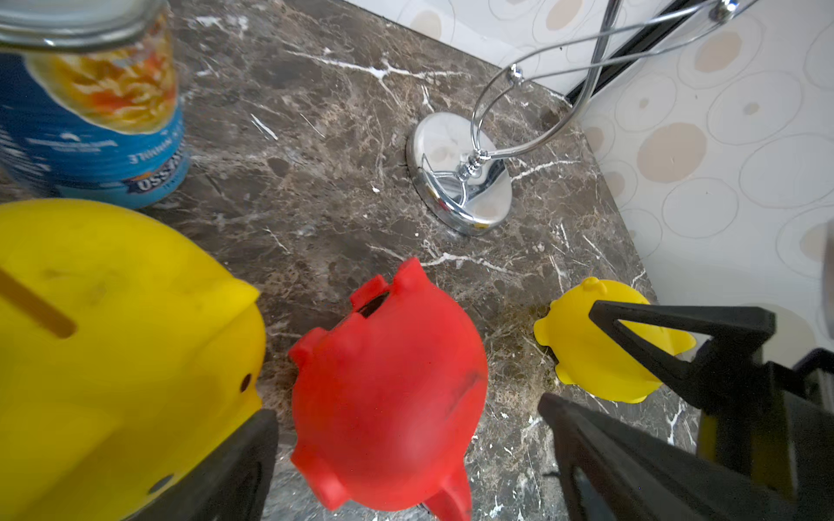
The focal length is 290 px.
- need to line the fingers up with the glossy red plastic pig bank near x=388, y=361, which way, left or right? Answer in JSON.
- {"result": "left"}
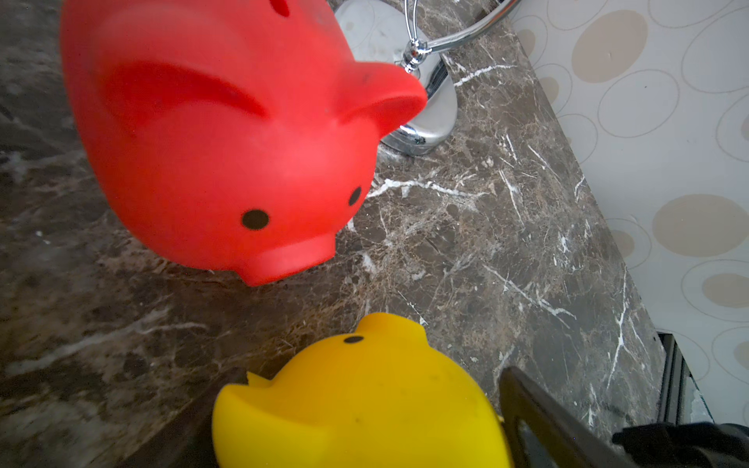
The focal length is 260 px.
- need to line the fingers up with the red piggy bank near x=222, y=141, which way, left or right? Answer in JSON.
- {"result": "left"}
